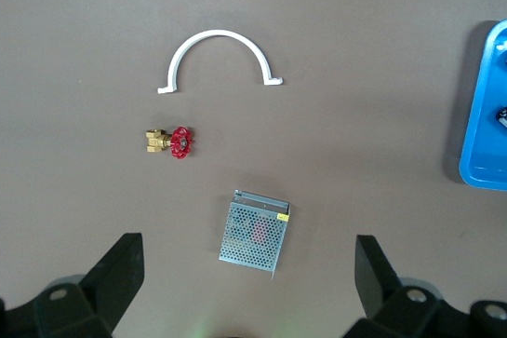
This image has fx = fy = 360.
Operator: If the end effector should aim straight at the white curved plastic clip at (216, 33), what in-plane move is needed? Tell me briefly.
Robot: Move the gripper 3.0 in left and 6.3 in up.
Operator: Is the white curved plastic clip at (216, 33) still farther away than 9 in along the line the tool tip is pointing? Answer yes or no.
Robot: yes
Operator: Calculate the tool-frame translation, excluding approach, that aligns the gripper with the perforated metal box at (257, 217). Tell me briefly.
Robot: Shift 0.6 in left and 5.5 in down.
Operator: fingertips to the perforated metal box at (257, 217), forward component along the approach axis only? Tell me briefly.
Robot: 16.6 in more.
